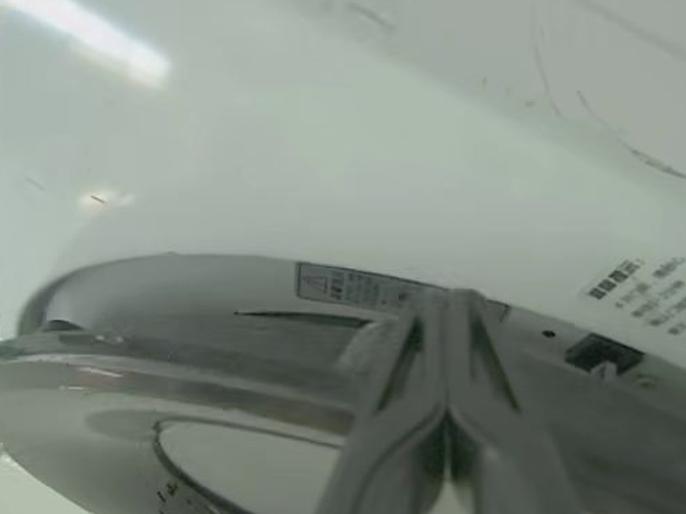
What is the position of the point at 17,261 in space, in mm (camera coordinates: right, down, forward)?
(-128, 2, 288)

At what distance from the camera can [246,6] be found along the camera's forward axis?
151 mm

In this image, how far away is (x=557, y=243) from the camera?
177 millimetres

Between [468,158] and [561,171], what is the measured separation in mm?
22

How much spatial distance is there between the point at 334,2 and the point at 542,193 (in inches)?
2.58

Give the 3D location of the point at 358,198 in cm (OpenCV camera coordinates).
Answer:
(0.4, -1.6, 18.9)

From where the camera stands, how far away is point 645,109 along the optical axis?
15.8 centimetres

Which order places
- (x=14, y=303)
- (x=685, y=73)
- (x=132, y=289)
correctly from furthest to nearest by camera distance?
(x=14, y=303), (x=132, y=289), (x=685, y=73)

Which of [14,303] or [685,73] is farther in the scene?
[14,303]

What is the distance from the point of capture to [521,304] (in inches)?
7.98

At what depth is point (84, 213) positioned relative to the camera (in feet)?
0.794

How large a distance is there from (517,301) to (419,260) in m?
0.032

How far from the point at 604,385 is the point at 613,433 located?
0.054 feet

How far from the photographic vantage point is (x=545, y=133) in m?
0.151

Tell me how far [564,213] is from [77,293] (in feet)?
0.671

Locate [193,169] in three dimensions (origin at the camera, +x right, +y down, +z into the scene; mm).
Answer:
(-42, -25, 202)

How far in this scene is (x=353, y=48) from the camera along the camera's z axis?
0.149m

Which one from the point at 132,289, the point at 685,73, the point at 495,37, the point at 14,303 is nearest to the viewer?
the point at 495,37

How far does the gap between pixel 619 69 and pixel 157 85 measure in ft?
0.378

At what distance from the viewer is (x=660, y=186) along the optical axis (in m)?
0.153

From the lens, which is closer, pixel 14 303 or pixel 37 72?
pixel 37 72

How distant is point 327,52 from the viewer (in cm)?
15.3

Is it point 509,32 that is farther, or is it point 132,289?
point 132,289
